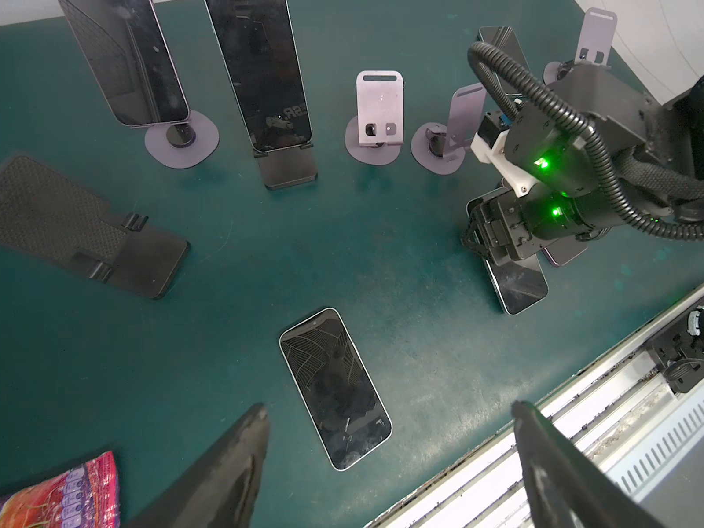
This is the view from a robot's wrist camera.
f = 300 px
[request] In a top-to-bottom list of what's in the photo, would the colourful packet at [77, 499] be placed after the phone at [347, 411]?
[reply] yes
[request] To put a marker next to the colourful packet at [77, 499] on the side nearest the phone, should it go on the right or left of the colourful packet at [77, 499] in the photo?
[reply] right
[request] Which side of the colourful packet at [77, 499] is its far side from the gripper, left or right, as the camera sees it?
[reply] left
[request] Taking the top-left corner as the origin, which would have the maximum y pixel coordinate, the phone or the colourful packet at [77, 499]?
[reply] the colourful packet
